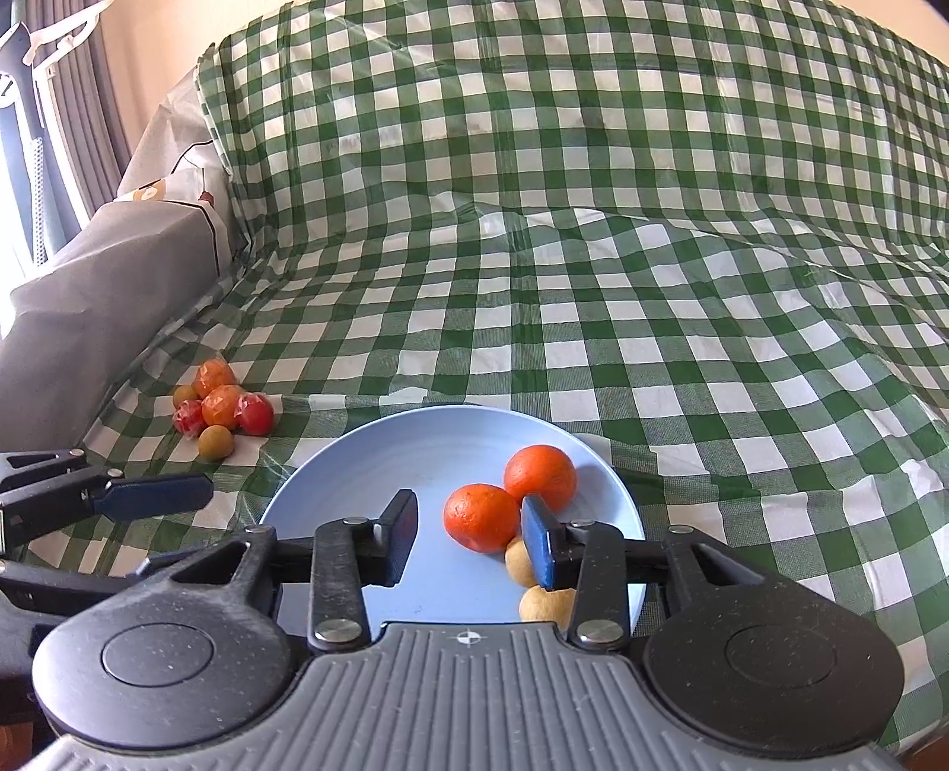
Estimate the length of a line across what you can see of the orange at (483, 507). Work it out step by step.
True span ≈ 3.5 cm
Edges: (475, 551), (488, 484)
Apparent span = √((488 - 475)² + (551 - 484)²) = 68 px
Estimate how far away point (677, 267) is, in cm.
42.4
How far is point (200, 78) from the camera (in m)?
0.478
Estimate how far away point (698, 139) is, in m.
0.482
